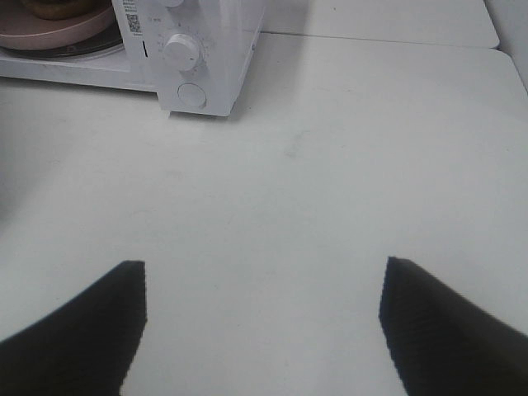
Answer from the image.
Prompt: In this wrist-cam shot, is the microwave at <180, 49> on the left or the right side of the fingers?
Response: left

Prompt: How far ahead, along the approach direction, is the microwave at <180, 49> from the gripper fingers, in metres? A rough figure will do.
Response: 0.37

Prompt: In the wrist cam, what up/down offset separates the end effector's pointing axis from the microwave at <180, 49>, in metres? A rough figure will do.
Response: up 0.05

